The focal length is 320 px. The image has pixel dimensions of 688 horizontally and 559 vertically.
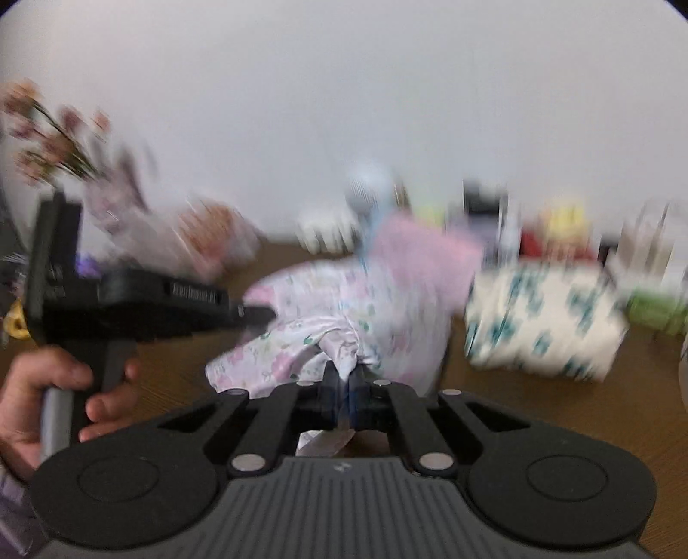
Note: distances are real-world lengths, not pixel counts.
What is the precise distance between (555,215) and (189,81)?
0.698 metres

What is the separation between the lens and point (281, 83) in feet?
1.486

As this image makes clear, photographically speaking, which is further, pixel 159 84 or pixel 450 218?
pixel 159 84

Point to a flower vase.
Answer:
(47,142)

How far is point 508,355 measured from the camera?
0.843ft

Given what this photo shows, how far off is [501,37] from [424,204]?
0.291 metres

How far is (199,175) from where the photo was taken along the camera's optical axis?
2.055 feet

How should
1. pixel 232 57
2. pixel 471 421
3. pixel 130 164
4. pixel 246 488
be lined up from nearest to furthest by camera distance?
pixel 246 488 → pixel 471 421 → pixel 232 57 → pixel 130 164

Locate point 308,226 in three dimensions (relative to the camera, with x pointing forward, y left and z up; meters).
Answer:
(0.571, 0.061, 0.106)

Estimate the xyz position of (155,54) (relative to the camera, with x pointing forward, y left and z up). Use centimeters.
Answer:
(48.4, 41.0, 51.0)

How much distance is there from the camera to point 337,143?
0.482 metres

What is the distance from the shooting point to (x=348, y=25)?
36.1 cm

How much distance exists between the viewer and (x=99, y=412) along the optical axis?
15.0cm

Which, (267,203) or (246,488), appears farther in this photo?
(267,203)

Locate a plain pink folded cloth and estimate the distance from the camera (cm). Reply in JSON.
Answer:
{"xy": [422, 258], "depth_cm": 38.1}

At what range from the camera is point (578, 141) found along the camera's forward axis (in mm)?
329

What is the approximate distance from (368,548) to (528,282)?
0.290 metres

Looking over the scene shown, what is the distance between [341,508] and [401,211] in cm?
41.2

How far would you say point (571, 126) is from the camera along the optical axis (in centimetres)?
32.3
